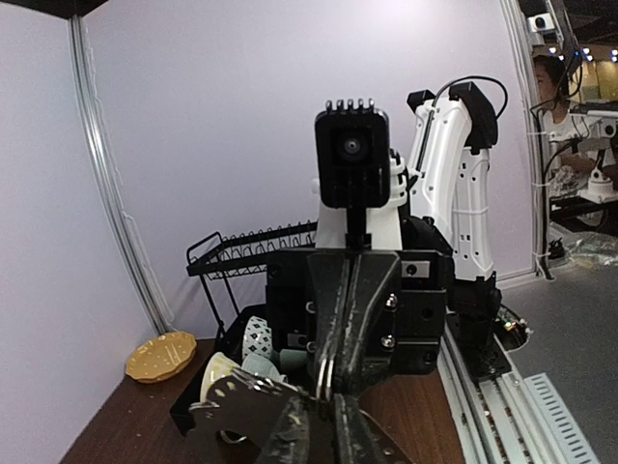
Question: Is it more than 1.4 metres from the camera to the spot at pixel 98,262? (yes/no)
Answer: no

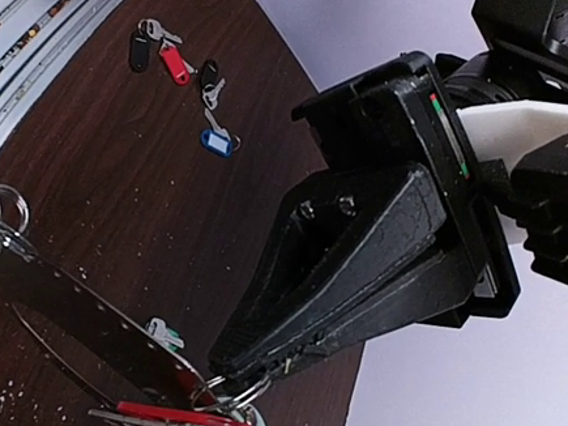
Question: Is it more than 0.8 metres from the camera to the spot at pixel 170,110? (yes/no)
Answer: no

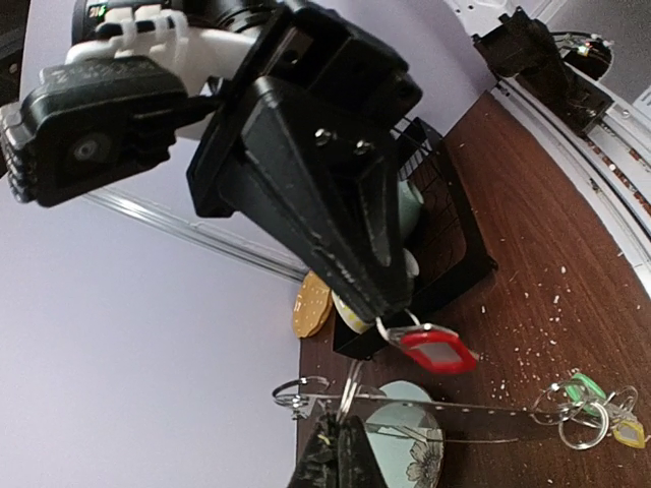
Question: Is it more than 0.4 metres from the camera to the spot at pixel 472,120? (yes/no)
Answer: yes

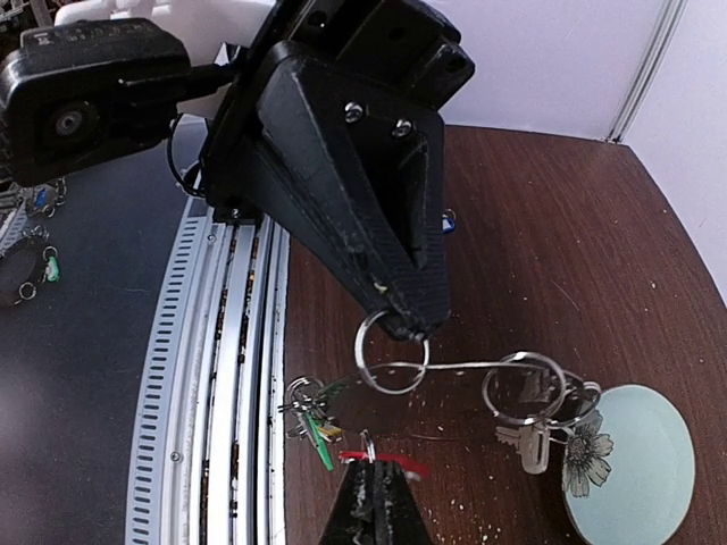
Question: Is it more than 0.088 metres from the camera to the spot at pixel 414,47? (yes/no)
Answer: yes

